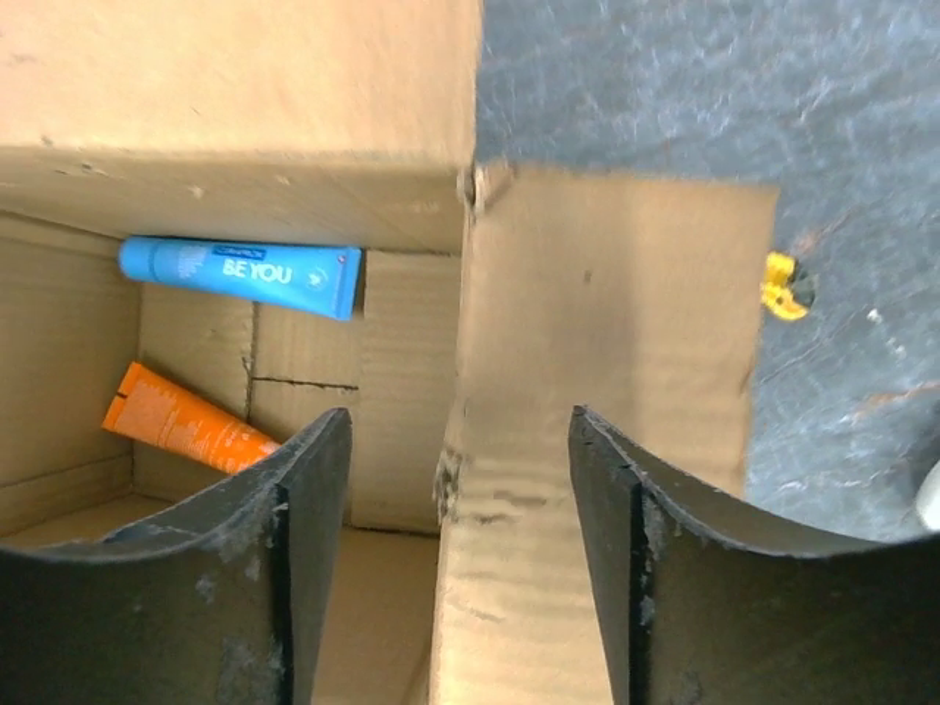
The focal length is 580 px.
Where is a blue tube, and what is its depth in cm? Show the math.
Pixel: (304, 278)
Edge pixels: (124, 272), (356, 284)
Size in the image = sqrt((356 - 124)^2 + (284 - 272)^2) = 232 px
Actual size ≈ 14.6 cm
Distance = focal length * actual size / size in the image = 580 * 14.6 / 232 = 36.5 cm
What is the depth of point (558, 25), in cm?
35.3
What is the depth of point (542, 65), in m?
0.355
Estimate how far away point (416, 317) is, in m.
0.361
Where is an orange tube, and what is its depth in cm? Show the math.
Pixel: (154, 411)
Edge pixels: (180, 453), (207, 401)
Size in the image = sqrt((207 - 180)^2 + (453 - 401)^2) = 59 px
Actual size ≈ 3.5 cm
Distance = focal length * actual size / size in the image = 580 * 3.5 / 59 = 34.4 cm
